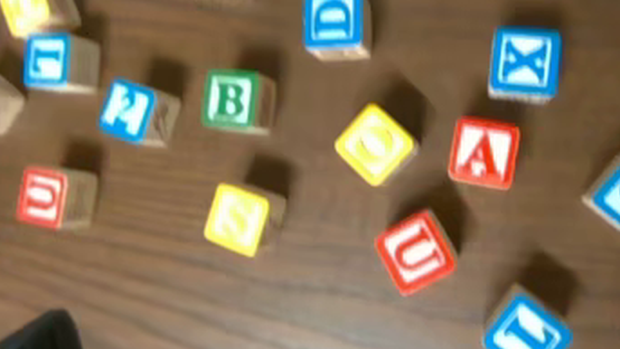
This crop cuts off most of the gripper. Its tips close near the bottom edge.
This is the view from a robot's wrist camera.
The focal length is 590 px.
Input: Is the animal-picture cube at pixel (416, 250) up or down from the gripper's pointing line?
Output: down
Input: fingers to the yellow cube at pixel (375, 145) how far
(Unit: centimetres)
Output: roughly 20.0 centimetres
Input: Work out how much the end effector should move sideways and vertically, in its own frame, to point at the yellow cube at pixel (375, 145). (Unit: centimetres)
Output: right: 1.8 centimetres, then down: 5.7 centimetres
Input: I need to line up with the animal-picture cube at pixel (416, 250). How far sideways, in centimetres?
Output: right: 3.8 centimetres
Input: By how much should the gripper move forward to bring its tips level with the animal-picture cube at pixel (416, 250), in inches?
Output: roughly 6.4 inches
